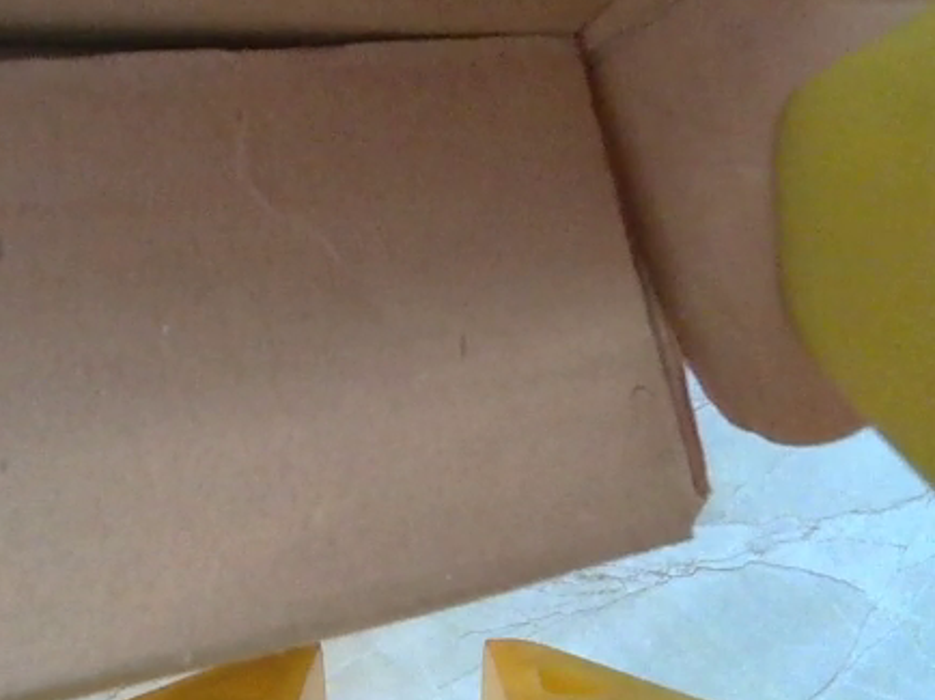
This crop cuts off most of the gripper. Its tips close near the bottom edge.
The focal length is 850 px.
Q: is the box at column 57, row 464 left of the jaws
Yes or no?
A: yes
